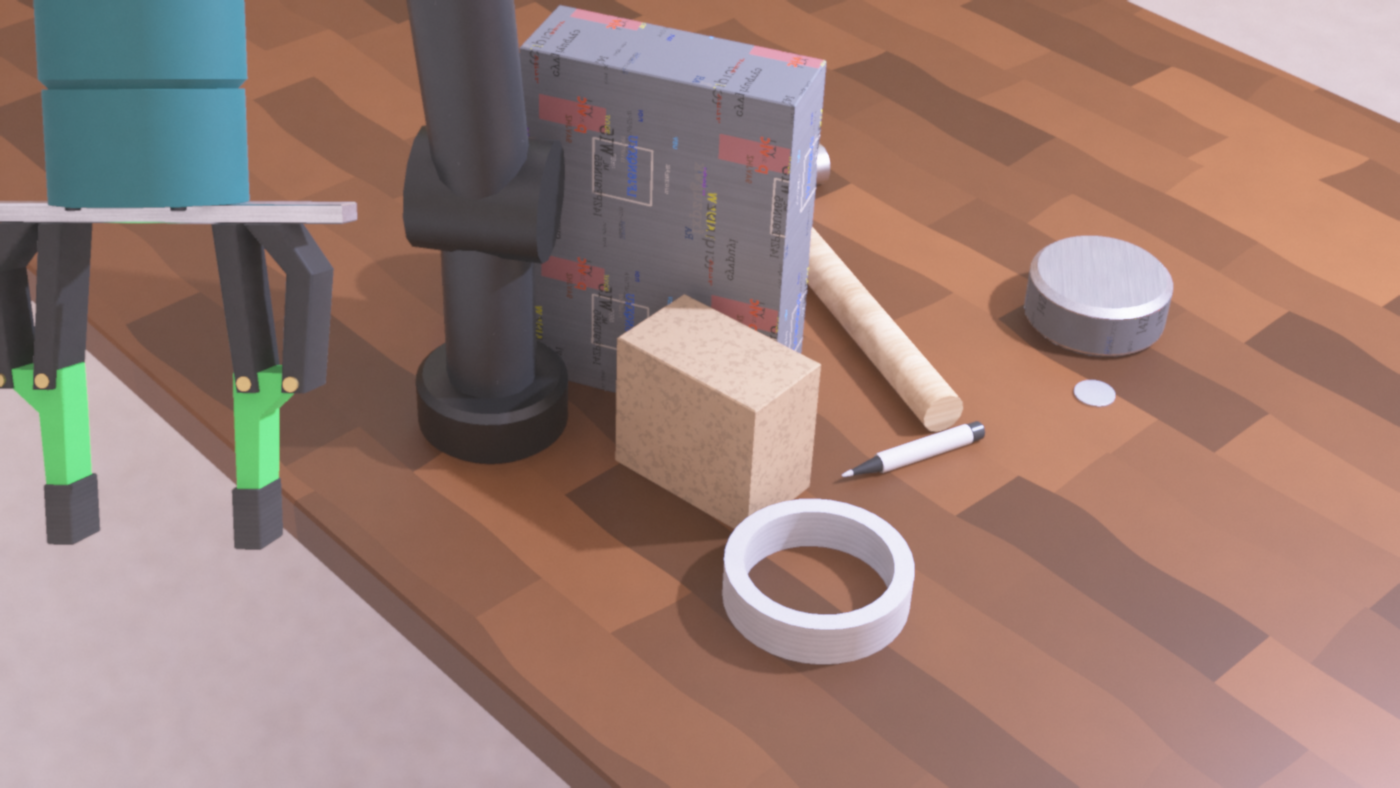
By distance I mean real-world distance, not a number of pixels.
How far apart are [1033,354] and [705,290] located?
0.227m

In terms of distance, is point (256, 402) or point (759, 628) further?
point (759, 628)

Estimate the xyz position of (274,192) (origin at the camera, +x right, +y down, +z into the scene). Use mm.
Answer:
(-276, -131, 1281)

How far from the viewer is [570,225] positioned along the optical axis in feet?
3.508

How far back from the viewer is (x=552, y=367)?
1088 millimetres

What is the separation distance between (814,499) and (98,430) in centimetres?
142.4

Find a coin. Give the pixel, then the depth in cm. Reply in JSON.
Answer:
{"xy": [1094, 393], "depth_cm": 114.2}

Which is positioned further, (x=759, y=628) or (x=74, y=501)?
(x=759, y=628)

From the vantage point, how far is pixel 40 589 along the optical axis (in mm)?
2037

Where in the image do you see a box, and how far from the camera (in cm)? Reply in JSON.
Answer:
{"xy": [670, 181], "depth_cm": 102.9}

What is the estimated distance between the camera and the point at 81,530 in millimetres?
640

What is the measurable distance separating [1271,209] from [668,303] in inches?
18.34

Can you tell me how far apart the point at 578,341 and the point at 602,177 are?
113 millimetres

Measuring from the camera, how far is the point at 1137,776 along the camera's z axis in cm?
91.7

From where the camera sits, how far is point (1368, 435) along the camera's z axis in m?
1.124

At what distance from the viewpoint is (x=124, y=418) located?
2260 millimetres

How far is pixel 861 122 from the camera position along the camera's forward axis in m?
1.380

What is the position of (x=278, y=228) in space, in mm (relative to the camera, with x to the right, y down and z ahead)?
(-130, -51, 609)

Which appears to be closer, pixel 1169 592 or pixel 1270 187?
pixel 1169 592
